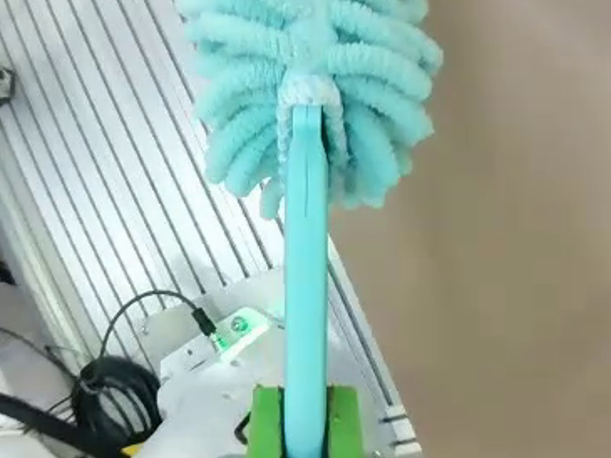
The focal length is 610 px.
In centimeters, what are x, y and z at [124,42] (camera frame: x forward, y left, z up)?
(60.1, 18.9, 19.9)

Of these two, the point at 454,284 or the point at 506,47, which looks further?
the point at 454,284

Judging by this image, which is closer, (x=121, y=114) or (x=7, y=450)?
(x=7, y=450)

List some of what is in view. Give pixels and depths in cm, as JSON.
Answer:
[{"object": "duster handle", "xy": [307, 313], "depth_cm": 12.5}]

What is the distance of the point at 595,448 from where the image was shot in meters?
0.39

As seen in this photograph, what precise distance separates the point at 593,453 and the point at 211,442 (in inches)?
11.37

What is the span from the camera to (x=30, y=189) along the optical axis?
2.291 feet

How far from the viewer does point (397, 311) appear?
41.7cm

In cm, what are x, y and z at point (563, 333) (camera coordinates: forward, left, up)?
(37.9, -17.5, -6.9)

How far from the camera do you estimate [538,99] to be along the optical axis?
0.35m

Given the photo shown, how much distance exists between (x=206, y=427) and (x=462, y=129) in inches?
11.54

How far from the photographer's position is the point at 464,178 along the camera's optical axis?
14.91 inches

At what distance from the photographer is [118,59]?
1.995 ft

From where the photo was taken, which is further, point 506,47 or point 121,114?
point 121,114

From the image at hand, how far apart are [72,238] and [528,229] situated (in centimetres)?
52.9

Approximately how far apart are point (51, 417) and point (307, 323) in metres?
0.42

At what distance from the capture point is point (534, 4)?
0.33 meters

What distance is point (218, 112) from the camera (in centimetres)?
13.6
